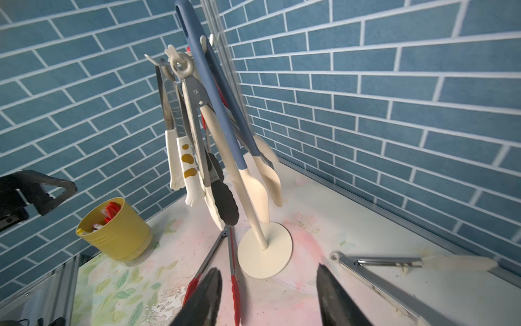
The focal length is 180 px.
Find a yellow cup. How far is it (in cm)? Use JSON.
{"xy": [123, 238], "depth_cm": 48.0}
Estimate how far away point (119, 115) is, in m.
0.564
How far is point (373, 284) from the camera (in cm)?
34.4
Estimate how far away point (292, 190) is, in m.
0.592
